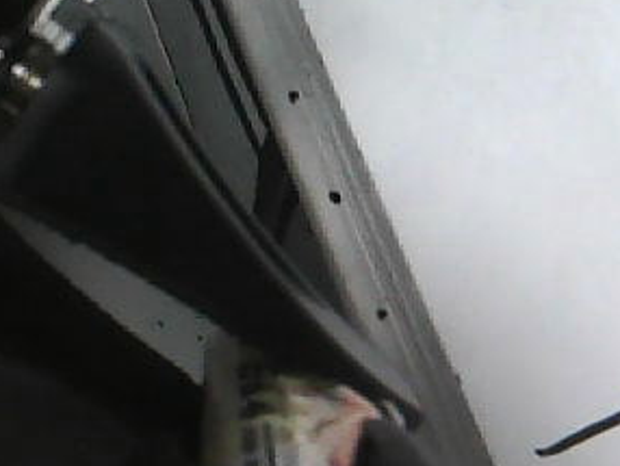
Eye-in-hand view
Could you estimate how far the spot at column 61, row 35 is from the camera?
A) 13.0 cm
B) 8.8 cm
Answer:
A
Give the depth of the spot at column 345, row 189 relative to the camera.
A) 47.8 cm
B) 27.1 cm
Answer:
B
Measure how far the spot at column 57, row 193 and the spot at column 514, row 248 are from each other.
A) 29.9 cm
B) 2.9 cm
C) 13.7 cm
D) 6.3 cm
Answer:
C
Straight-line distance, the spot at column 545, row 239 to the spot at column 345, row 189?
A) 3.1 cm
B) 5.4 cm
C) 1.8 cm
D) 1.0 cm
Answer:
B
